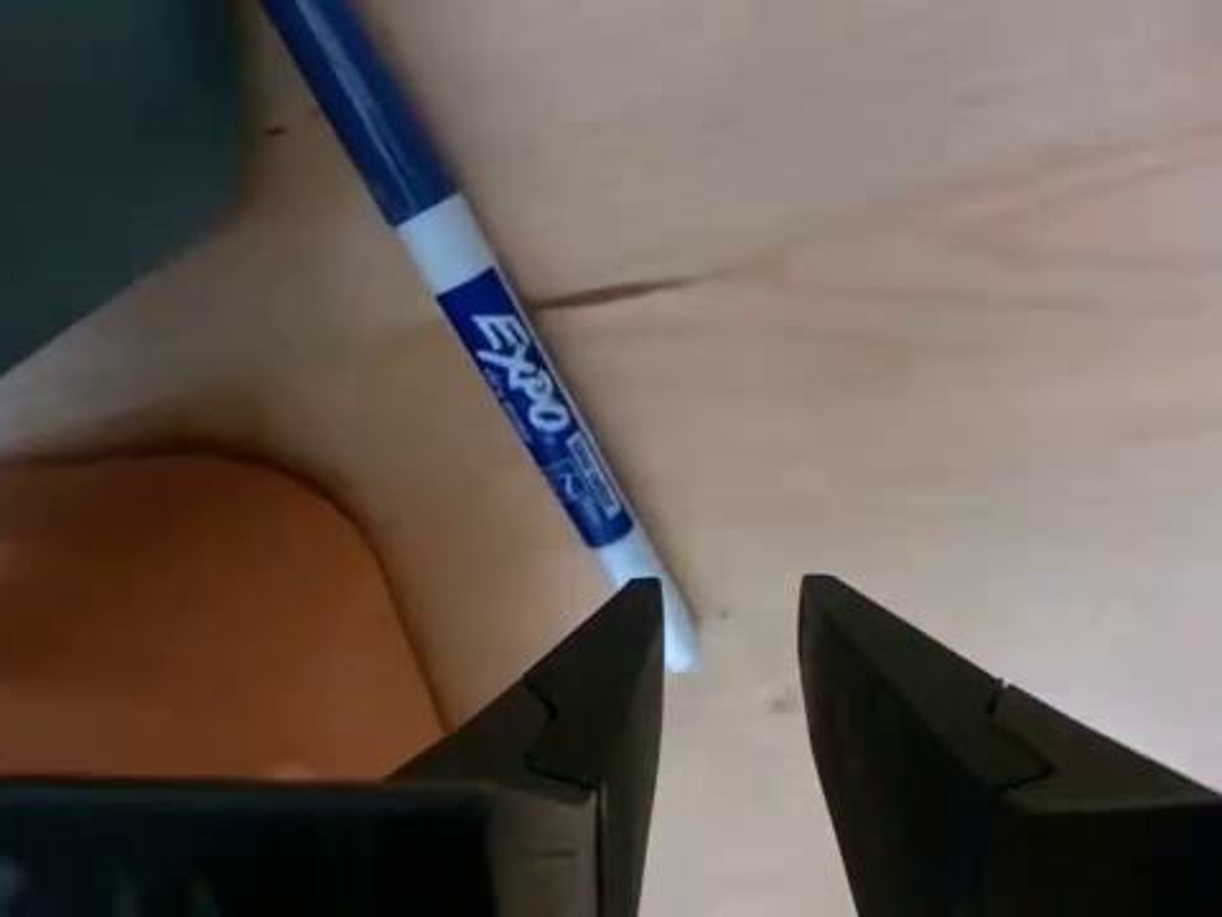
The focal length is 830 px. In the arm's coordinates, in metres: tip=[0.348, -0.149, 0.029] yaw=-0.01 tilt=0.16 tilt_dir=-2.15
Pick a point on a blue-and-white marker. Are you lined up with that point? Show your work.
Blue-and-white marker: at (500, 345)
Where the gripper would land: (707, 472)
Error right in the picture ≈ -0.033 m
Error up in the picture ≈ 0.025 m
Picture right, in the arm's axes = (cos(yaw), sin(yaw)) = (cos(-0.01), sin(-0.01)) = (1.000, -0.010)
Picture up, in the arm's axes = (-sin(yaw), cos(yaw)) = (0.010, 1.000)
Move = error right * picture right + error up * picture up = -0.033 * (1.000, -0.010) + 0.025 * (0.010, 1.000) = (-0.033, 0.025) m
Target = tip + move = (0.348, -0.149) + (-0.033, 0.025) = (0.315, -0.124) m
Length of the move = sqrt((-0.033)^2 + 0.025^2) = 0.041 m
Lined up (within 0.02 m)? 0.041 >= 0.02, so no
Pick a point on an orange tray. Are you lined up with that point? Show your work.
Orange tray: at (115, 599)
Where the gripper would land: (707, 472)
Error right in the picture ≈ -0.079 m
Error up in the picture ≈ 0.001 m
Picture right, in the arm's axes = (cos(yaw), sin(yaw)) = (cos(-0.01), sin(-0.01)) = (1.000, -0.010)
Picture up, in the arm's axes = (-sin(yaw), cos(yaw)) = (0.010, 1.000)
Move = error right * picture right + error up * picture up = -0.079 * (1.000, -0.010) + 0.001 * (0.010, 1.000) = (-0.079, 0.002) m
Target = tip + move = (0.348, -0.149) + (-0.079, 0.002) = (0.269, -0.147) m
Length of the move = sqrt((-0.079)^2 + 0.002^2) = 0.079 m
Lined up (within 0.02 m)? 0.079 >= 0.02, so no
